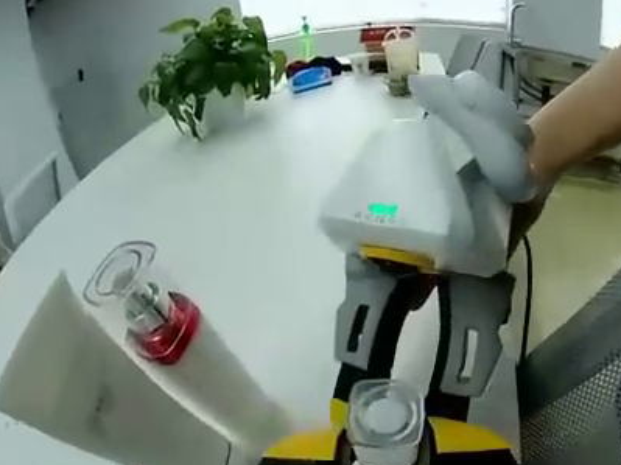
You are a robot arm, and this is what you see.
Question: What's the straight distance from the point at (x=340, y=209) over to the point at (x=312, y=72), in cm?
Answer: 106.7 centimetres

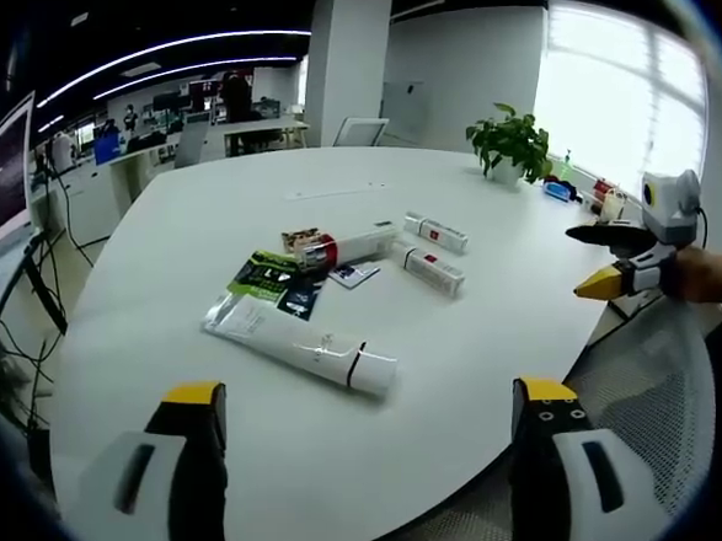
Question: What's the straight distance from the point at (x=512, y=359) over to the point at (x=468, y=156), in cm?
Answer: 149.2 centimetres

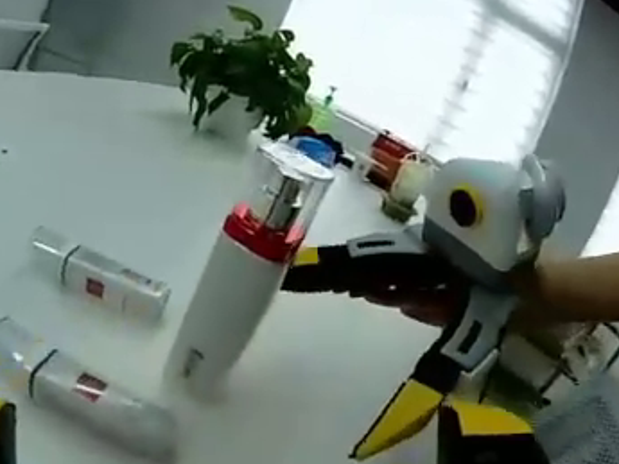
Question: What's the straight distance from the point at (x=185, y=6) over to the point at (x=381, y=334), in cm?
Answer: 277.1 centimetres

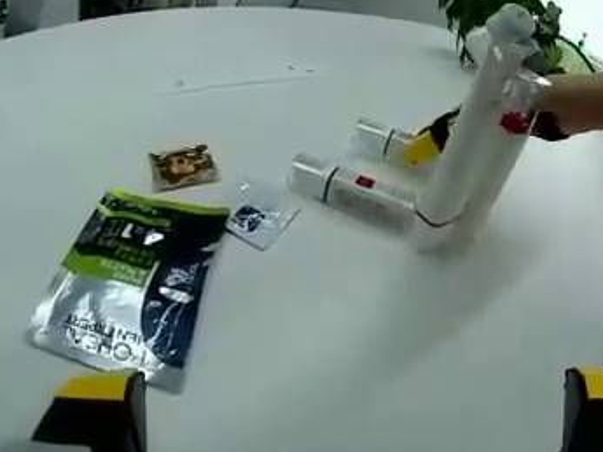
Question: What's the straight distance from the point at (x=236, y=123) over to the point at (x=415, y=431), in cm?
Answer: 37.6 centimetres

